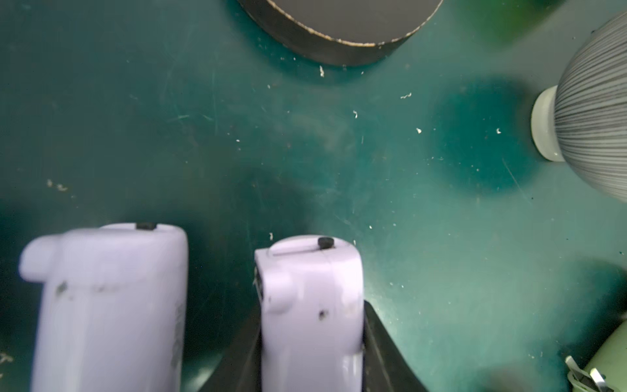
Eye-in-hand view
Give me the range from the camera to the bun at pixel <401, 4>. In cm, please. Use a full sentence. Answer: I don't see a bun.
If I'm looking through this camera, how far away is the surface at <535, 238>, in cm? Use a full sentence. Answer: Relative to the camera, the surface at <535, 238> sits at a depth of 15.2cm.
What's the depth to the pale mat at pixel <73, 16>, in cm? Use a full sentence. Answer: I can't find the pale mat in this picture.
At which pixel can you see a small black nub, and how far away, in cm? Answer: <325, 242>, 8.3cm
